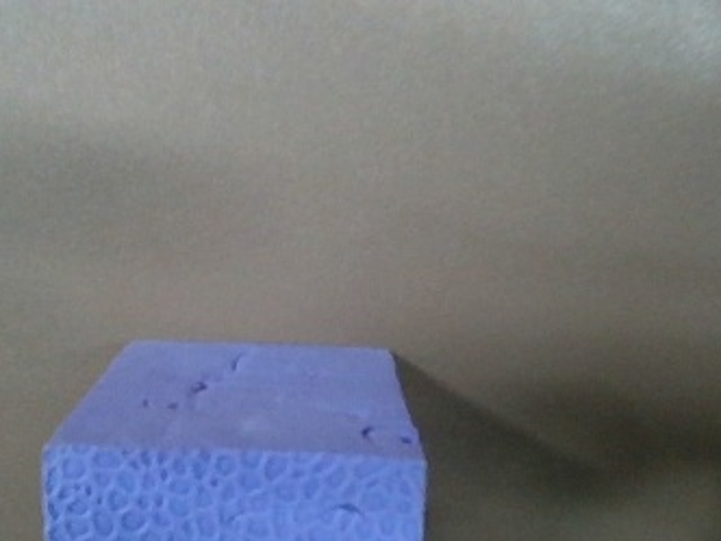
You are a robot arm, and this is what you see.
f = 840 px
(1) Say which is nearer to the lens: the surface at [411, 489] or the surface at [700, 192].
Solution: The surface at [411, 489]
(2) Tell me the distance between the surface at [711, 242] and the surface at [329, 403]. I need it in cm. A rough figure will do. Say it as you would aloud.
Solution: Nine centimetres
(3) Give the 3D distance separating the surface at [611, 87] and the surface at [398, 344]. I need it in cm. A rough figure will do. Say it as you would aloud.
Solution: Seven centimetres
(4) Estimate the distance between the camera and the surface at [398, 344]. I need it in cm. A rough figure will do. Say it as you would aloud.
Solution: Nineteen centimetres
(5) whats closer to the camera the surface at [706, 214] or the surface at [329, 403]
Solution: The surface at [329, 403]
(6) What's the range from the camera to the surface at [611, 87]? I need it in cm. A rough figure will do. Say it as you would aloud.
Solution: Eighteen centimetres
